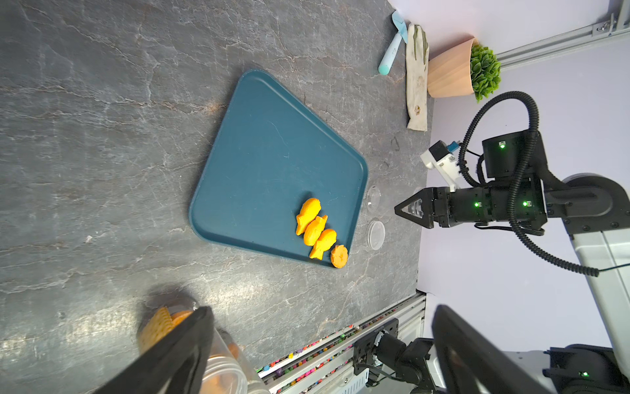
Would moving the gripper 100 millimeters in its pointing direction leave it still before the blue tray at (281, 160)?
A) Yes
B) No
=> A
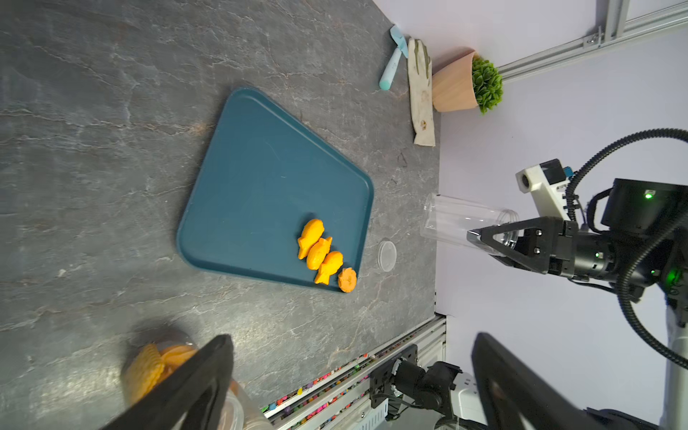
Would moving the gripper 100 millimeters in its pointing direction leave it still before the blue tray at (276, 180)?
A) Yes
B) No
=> A
